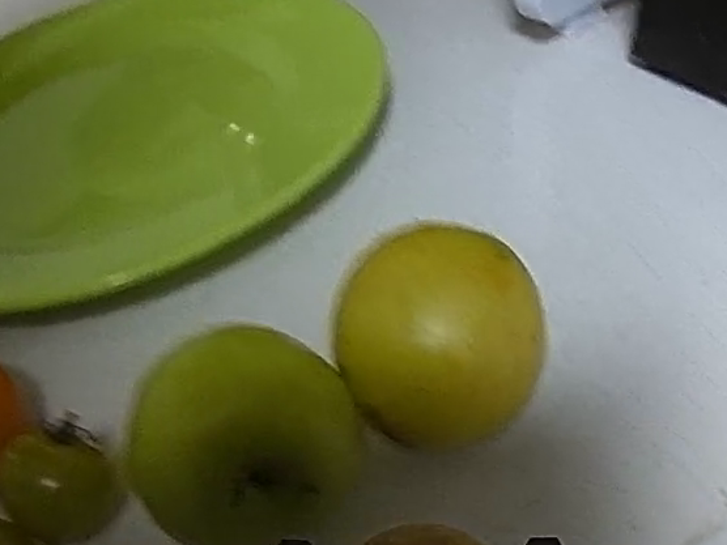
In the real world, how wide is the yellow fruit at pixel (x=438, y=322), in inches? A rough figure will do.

Looks like 2 inches.

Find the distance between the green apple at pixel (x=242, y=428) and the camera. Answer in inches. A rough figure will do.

I'd say 6 inches.

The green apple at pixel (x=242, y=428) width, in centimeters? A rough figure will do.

That'd be about 5 centimeters.

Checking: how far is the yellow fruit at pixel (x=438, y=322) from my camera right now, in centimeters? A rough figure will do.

Looks like 17 centimeters.

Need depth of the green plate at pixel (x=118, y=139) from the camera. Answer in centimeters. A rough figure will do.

Close to 29 centimeters.

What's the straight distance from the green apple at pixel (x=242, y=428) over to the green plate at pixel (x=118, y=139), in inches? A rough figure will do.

It comes to 7 inches.

